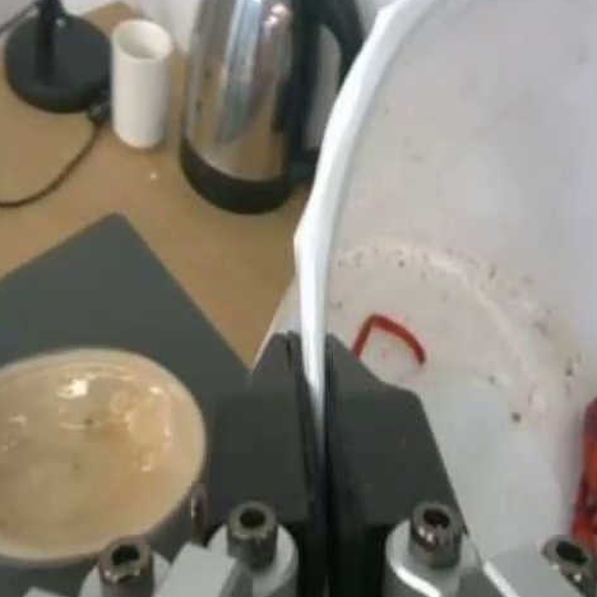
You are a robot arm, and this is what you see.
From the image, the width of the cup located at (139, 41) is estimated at 6.8 cm.
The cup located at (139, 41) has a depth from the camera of 74.0 cm.
